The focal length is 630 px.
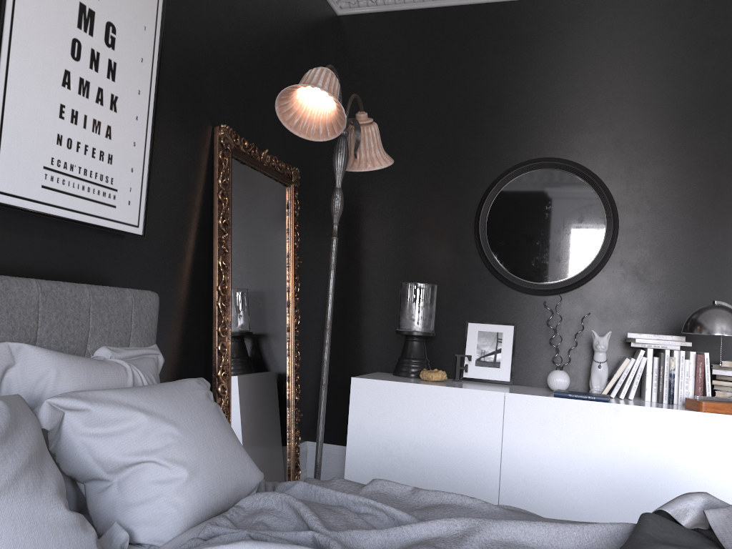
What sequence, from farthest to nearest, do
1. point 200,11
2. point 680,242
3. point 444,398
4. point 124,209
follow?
point 680,242, point 444,398, point 200,11, point 124,209

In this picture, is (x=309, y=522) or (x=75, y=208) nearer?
(x=309, y=522)

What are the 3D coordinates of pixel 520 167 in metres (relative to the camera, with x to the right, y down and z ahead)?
(1.04, -0.80, 4.25)

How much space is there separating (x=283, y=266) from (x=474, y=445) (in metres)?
1.56

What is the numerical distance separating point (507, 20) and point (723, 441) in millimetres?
3012

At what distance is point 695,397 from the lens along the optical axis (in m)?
3.38

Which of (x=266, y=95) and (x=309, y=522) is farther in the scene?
(x=266, y=95)

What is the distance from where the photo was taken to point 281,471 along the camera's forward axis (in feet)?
12.5

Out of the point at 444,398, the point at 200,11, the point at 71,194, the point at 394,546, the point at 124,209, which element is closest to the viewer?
the point at 394,546

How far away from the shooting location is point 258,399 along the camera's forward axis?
356 centimetres

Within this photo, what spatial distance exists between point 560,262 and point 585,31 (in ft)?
5.14

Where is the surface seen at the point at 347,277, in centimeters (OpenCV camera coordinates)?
(-13, -7, 463)

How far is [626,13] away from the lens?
164 inches

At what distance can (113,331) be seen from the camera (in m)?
2.36

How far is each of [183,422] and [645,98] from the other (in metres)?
3.61

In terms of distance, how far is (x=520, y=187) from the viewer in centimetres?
427

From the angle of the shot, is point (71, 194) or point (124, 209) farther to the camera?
point (124, 209)

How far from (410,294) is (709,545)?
8.57 ft

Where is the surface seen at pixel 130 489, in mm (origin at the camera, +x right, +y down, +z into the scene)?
(-642, 551, 1728)

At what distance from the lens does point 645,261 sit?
4.03 meters

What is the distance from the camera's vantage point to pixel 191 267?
10.3 ft

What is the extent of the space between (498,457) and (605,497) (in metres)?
0.59

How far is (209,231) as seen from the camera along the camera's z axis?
10.7 ft
